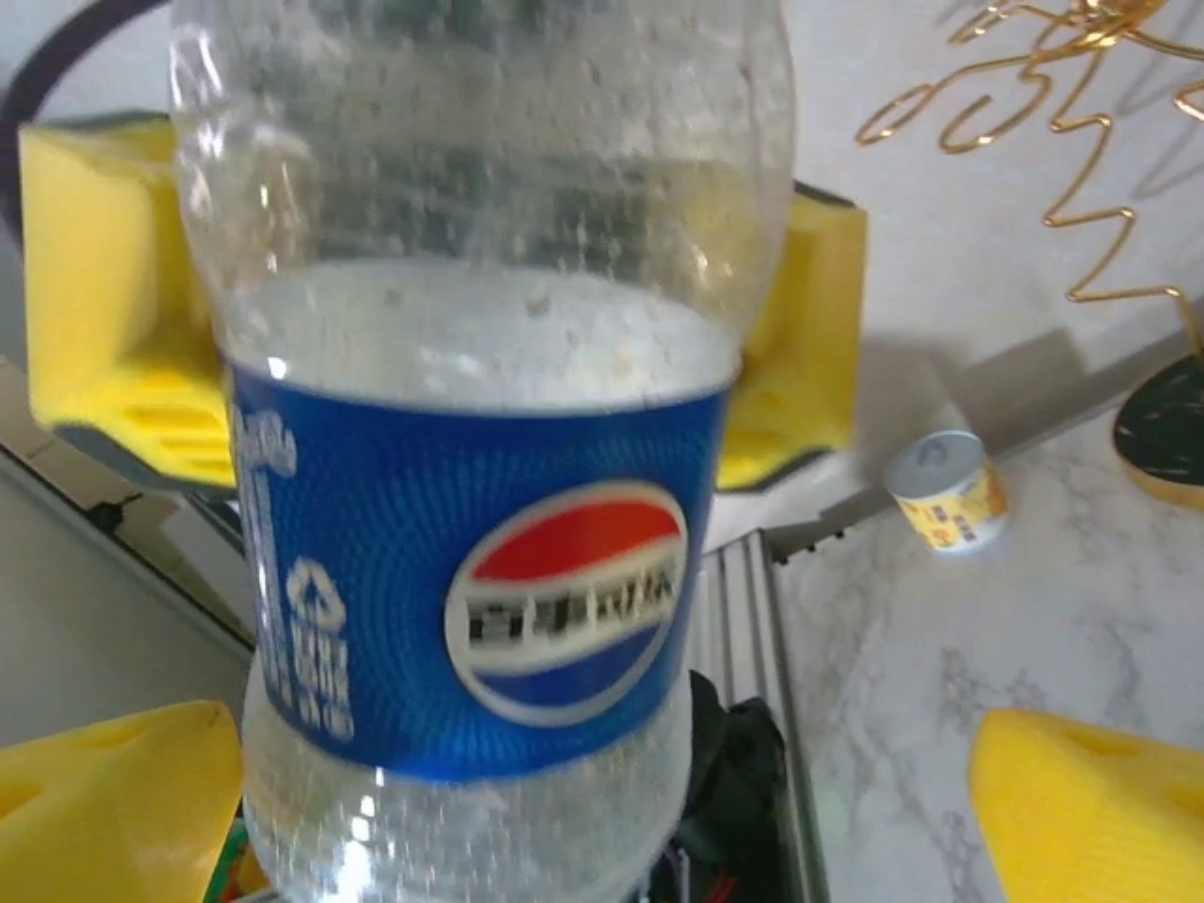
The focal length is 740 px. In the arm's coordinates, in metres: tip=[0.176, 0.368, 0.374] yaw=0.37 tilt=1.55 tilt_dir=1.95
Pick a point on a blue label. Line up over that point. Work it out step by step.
Blue label: pixel (480, 565)
Where the gripper would land: (606, 743)
Error right in the image ≈ 0.013 m (as if seen from straight overhead; perspective puts the point's pixel left of the landing spot)
Error up in the image ≈ -0.015 m (as if seen from straight overhead; perspective puts the point's pixel above the landing spot)
Image right, in the arm's axes = (cos(yaw), sin(yaw)) = (cos(0.37), sin(0.37)) = (0.932, 0.362)
Image up, in the arm's axes = (-sin(yaw), cos(yaw)) = (-0.362, 0.932)
Move = error right × image right + error up × image up = 0.013 × (0.932, 0.362) + (-0.015) × (-0.362, 0.932) = (0.018, -0.009) m
New position = tip + move = (0.176, 0.368) + (0.018, -0.009) = (0.194, 0.359) m
Distance to move = √(0.018² + (-0.009)²) = 0.02012 m
Lined up before the move (within 0.02 m)? 0.02012 ≥ 0.02, so no
